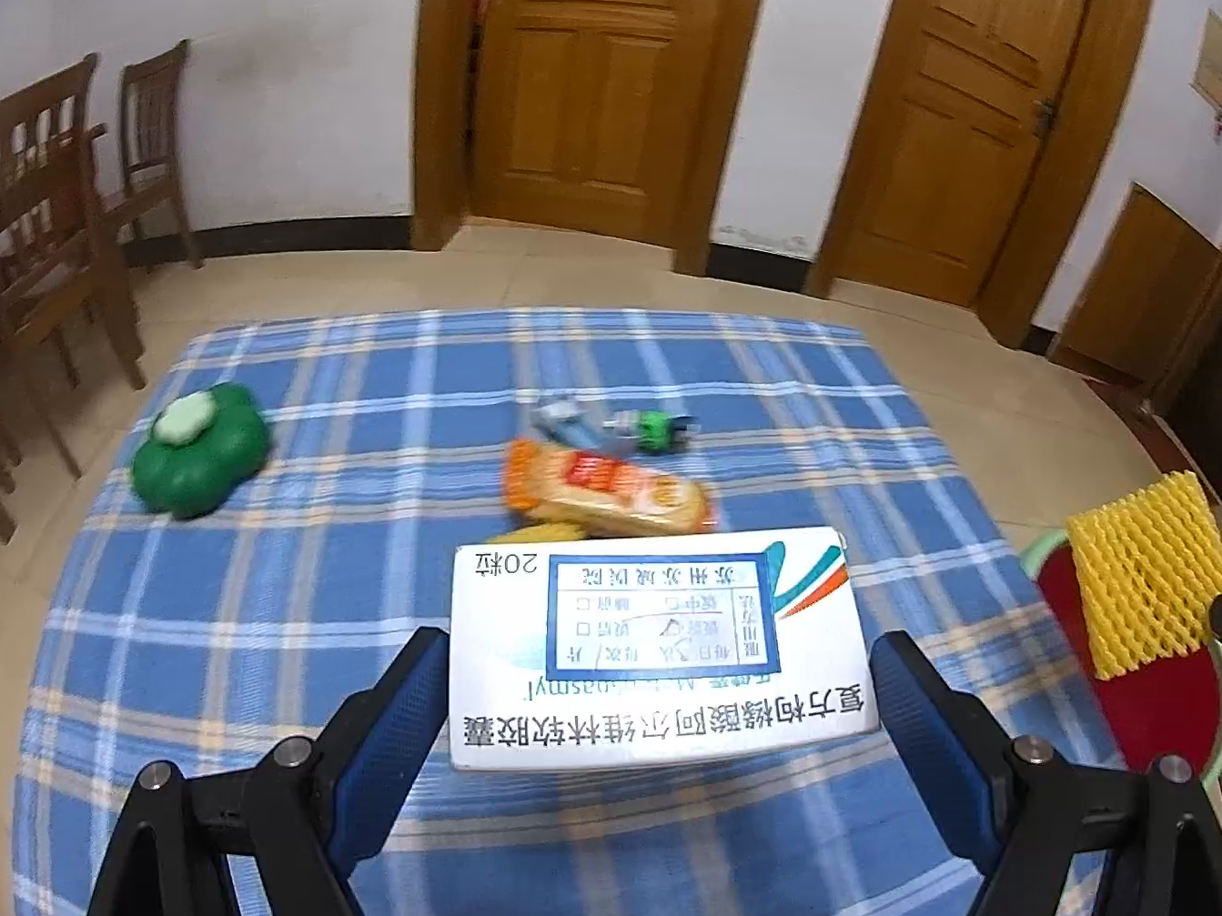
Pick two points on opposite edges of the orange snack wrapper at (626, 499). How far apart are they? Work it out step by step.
True size ~ 10.1 cm
Opposite edges: (504, 472), (713, 519)
Size in the image = sqrt((713 - 504)**2 + (519 - 472)**2) = 214 px
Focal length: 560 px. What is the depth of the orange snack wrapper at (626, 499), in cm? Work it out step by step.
Depth = focal length * true size / size in the image = 560 * 10.1 / 214 = 26.4 cm
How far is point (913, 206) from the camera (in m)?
1.774
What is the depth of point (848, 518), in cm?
29.4
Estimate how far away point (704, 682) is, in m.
0.106
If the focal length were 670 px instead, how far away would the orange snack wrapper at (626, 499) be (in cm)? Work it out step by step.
Depth = focal length * true size / size in the image = 670 * 10.1 / 214 = 31.6 cm
